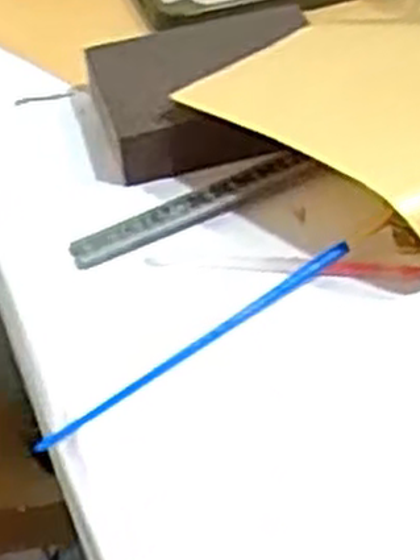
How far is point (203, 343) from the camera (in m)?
0.333
